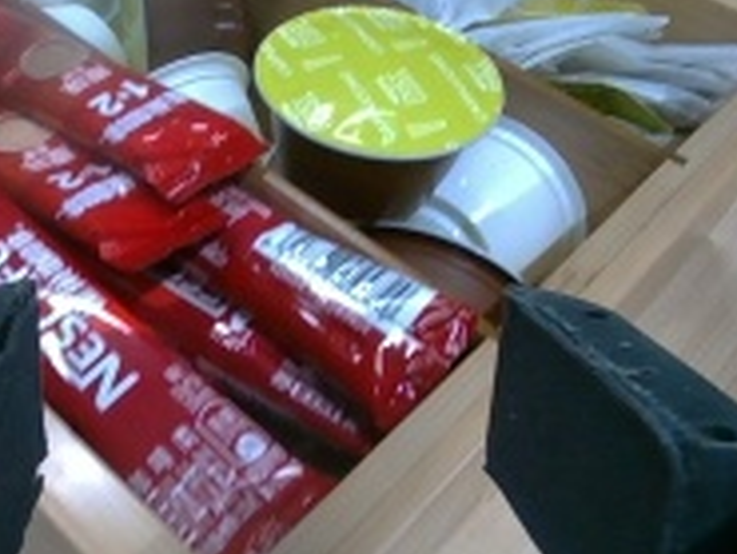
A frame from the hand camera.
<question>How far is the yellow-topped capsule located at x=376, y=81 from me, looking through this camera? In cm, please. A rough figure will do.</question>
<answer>Maybe 19 cm.</answer>
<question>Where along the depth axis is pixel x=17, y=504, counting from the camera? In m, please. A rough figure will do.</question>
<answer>Maybe 0.08 m.</answer>
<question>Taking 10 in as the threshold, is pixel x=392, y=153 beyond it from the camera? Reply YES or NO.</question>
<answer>NO</answer>
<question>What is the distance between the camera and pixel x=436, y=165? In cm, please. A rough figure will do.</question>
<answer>18 cm or so.</answer>
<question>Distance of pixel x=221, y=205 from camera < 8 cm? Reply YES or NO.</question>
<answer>NO</answer>
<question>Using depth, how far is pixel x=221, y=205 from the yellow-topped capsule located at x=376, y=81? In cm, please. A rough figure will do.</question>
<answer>About 4 cm.</answer>
